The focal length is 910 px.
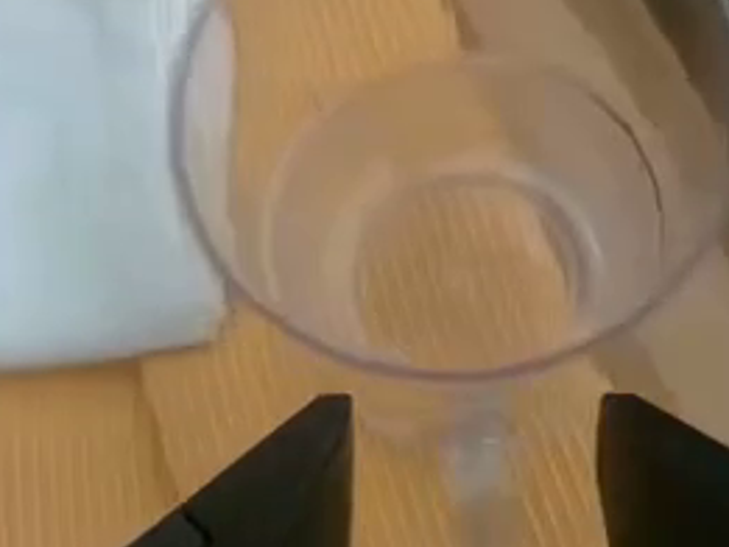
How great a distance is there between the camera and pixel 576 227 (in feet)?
0.613

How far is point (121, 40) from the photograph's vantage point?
20.9cm

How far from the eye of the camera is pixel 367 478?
0.594 feet

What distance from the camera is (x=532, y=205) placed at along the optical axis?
18.8 cm

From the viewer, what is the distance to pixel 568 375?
180 mm

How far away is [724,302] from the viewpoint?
7.42 inches

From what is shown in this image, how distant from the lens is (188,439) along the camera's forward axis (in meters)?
0.188

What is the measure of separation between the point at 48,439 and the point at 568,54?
5.45 inches

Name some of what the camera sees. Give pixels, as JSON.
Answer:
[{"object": "clear cup", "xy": [462, 129]}]

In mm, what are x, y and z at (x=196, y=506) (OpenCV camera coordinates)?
(-14, 19, 76)

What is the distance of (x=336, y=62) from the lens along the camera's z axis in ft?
0.641

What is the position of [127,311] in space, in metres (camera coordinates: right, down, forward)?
(-0.050, 0.008, 0.196)

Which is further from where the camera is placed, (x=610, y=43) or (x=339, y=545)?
(x=610, y=43)

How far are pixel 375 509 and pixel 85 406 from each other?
0.216 ft

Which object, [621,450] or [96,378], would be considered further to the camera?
[96,378]

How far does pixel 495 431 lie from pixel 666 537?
9.3 cm

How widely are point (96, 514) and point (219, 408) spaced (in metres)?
0.033

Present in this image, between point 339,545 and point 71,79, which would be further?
point 71,79
